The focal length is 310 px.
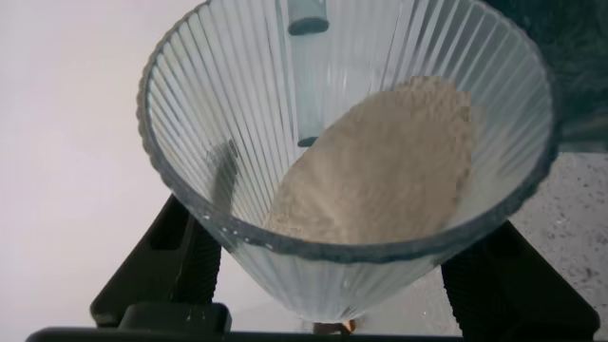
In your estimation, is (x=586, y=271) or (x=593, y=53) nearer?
(x=593, y=53)

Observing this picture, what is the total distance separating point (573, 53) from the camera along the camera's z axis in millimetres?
162

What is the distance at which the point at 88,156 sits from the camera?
1.184ft

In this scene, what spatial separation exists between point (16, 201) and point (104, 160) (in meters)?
0.131

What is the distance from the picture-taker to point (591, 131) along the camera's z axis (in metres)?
0.133

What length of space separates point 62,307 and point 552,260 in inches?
27.48

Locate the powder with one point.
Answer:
[381, 176]

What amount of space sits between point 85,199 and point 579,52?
499 millimetres

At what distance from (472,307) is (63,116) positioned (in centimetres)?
40.2

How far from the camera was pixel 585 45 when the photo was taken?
160mm

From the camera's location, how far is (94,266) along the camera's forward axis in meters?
0.482

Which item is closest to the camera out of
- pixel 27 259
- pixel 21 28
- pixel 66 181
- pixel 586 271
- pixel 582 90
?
pixel 582 90

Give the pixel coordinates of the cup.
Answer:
(351, 142)

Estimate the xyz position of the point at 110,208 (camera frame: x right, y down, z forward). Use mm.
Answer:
(-256, 53, 416)

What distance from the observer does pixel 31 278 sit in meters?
0.472

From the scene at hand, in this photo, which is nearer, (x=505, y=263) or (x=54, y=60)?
(x=505, y=263)

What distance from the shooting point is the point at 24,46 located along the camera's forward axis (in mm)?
287

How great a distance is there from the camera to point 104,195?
1.312ft

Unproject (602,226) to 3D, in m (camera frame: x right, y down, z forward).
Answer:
(0.197, 0.037, 0.197)
